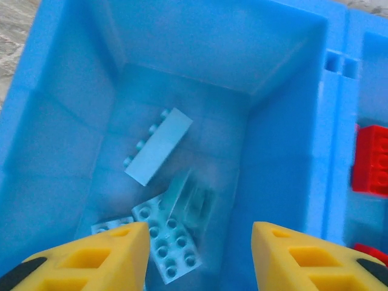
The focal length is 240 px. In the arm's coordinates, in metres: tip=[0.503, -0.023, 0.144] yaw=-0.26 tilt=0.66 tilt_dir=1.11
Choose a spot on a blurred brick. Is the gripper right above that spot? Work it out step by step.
Blurred brick: at (191, 203)
Where the gripper would land: (180, 213)
Gap right in the picture ~ 0.010 m
Gap up in the picture ~ 0.009 m
Picture right, in the arm's axes = (cos(yaw), sin(yaw)) = (cos(-0.26), sin(-0.26)) = (0.966, -0.257)
Picture up, in the arm's axes = (-sin(yaw), cos(yaw)) = (0.257, 0.966)
Move = gap right * picture right + gap up * picture up = 0.010 * (0.966, -0.257) + 0.009 * (0.257, 0.966) = (0.012, 0.006) m
New position = tip + move = (0.503, -0.023) + (0.012, 0.006) = (0.515, -0.017) m
Length of the move = sqrt(0.012**2 + 0.006**2) = 0.013 m
Lined up (within 0.02 m)? 0.013 < 0.02, so yes
